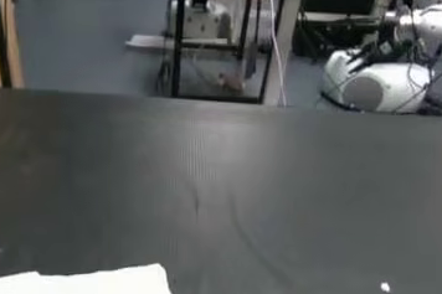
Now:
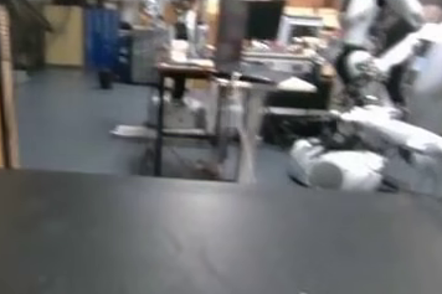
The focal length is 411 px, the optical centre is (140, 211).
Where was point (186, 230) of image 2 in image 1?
[211, 175]
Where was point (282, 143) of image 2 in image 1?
[316, 54]
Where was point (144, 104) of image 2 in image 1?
[163, 11]
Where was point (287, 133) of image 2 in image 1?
[323, 43]
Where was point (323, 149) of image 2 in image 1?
[364, 61]
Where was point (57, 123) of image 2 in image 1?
[67, 33]
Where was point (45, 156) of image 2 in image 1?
[54, 71]
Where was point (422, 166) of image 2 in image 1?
out of view
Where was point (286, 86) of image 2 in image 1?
out of view
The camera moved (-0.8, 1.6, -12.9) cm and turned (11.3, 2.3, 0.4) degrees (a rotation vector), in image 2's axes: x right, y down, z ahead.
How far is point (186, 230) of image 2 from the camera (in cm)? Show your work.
Match in image 1: (211, 175)
Lens distortion: small
With the camera's turn undone = (211, 175) rotated by (-11.3, -2.3, -0.4) degrees = (194, 256)
Disparity in y = 256 - 230 = 26 px
Pixels from centre = 256 - 211 = 45 px
Depth = (focal length * move down - pixels from centre * move ahead) / disparity = (411 * 1.6 - 45 * (-12.9)) / 26 = (657.6 - (-580.5)) / 26 = 1238.1 / 26 = 47.6 cm
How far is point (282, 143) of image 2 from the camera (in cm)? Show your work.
Match in image 1: (316, 54)
Lens distortion: small
With the camera's turn undone = (316, 54) rotated by (-11.3, -2.3, -0.4) degrees = (287, 142)
Disparity in x = 287 - 282 = 5 px, too small to triangulate
Estimated depth: about 356.4 cm
